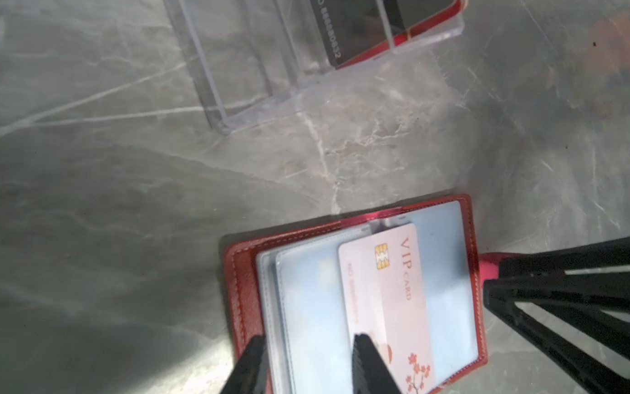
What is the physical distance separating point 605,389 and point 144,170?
20.2 cm

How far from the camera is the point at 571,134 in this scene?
0.945 feet

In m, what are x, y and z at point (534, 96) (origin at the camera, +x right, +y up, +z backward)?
(0.190, 0.082, -0.259)

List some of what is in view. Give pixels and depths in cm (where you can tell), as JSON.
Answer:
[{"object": "clear acrylic stand", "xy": [247, 43]}, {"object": "pale pink VIP card", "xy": [389, 305], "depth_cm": 17.2}]

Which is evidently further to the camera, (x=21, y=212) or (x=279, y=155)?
(x=279, y=155)

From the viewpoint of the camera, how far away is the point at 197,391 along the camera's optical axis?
0.130 meters

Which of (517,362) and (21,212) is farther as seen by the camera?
(517,362)

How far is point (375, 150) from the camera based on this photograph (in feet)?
0.573

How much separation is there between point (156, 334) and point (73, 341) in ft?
0.087

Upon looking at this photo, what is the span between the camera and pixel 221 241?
0.135 m

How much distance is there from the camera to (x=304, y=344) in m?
0.151

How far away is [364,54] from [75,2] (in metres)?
0.113

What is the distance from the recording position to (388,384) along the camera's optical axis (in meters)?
0.074

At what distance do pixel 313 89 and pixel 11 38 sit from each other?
0.118 metres

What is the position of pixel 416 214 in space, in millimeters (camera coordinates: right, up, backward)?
(62, -10, -186)

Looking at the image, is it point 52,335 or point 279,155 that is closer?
point 52,335

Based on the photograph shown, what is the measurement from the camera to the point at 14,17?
0.103 m

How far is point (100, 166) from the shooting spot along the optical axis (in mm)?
114
